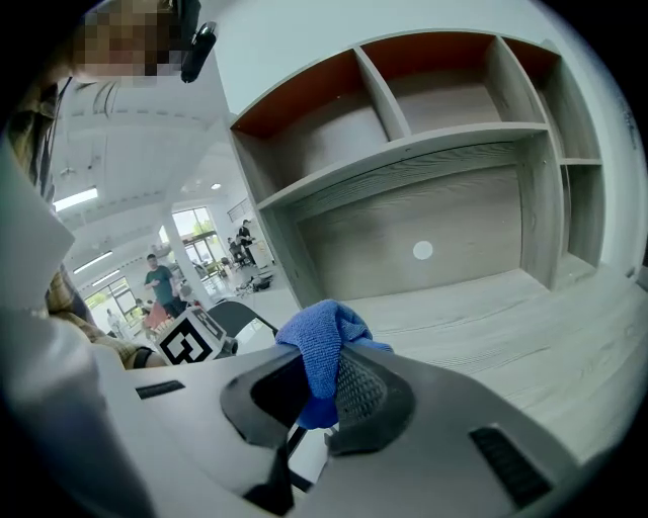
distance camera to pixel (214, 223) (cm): 430.5
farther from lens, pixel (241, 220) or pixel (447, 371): pixel (241, 220)
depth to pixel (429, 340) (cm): 23.6
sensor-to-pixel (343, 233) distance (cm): 40.2
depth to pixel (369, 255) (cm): 40.3
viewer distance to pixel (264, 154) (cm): 34.7
